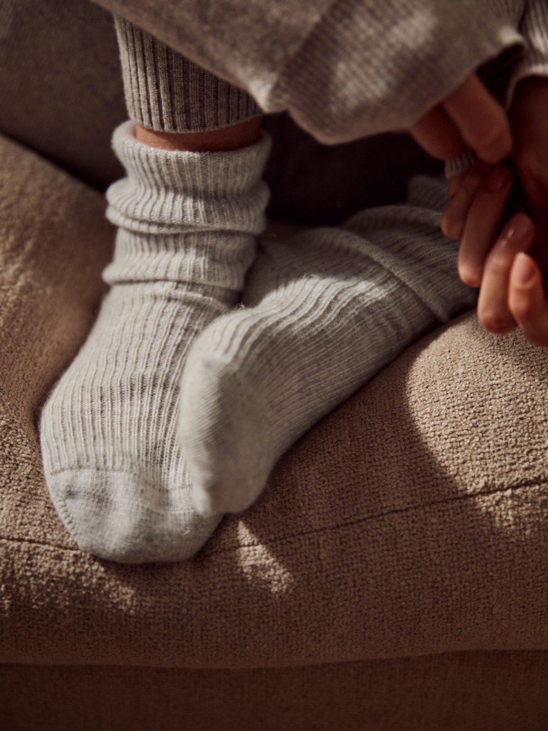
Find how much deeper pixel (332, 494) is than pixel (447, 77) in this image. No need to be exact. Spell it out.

eight centimetres

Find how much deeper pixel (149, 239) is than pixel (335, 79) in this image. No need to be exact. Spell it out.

fourteen centimetres

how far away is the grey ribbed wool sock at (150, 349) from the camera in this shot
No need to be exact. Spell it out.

fifty centimetres

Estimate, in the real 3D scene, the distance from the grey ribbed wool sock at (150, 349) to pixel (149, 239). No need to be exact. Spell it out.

seven centimetres

